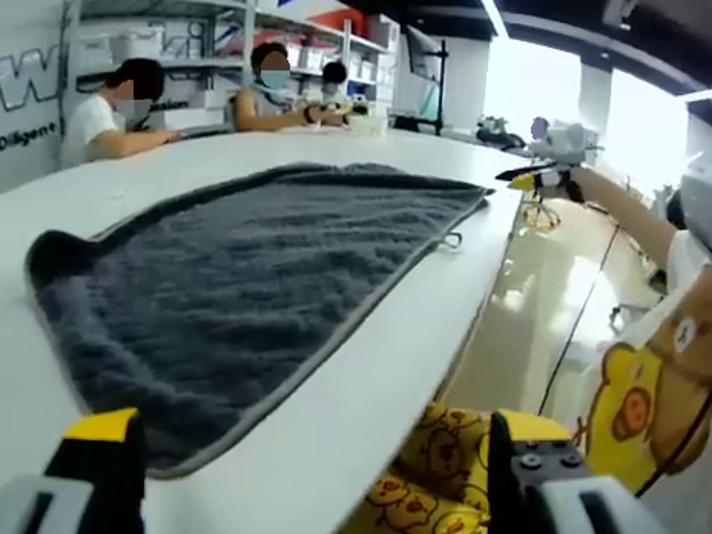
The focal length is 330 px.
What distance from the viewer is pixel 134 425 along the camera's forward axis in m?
0.085

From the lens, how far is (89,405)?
12.9 centimetres

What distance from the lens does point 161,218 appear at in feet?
1.155

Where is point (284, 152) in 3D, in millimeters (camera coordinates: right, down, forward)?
(-199, -325, 864)

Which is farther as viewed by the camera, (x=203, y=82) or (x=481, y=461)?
(x=203, y=82)

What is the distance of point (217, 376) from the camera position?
17.0cm

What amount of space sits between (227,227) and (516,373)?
145.1 cm

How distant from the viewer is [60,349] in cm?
15.4

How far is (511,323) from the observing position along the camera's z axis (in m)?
1.699

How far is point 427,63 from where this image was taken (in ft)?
6.817

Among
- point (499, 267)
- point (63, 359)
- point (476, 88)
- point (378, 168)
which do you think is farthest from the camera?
point (476, 88)

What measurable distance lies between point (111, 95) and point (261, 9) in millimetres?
2385

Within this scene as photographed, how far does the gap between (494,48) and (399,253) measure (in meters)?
7.081

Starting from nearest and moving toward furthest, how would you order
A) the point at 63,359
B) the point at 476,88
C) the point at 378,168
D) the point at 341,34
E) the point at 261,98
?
the point at 63,359, the point at 378,168, the point at 261,98, the point at 341,34, the point at 476,88

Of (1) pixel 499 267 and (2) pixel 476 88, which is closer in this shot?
(1) pixel 499 267

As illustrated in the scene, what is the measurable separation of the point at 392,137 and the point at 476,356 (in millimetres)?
1141

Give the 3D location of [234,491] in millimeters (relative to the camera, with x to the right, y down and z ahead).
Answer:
(-54, 104, 115)

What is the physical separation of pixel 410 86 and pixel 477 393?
5.688 m

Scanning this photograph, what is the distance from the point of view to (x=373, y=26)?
481.6cm

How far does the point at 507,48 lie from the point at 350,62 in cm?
342.8

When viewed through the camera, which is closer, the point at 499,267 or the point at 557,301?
the point at 499,267

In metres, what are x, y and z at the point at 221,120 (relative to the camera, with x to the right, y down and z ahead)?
(-1.218, -1.365, 2.588)

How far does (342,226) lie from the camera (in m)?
0.384
